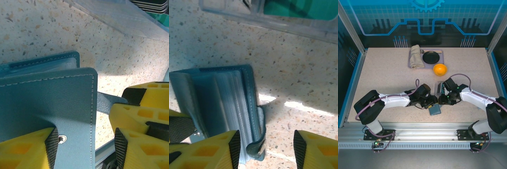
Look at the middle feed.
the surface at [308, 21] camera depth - 93 millimetres
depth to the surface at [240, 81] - 121 millimetres
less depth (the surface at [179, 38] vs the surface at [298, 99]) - the surface at [298, 99]
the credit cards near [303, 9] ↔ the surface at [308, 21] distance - 11 millimetres
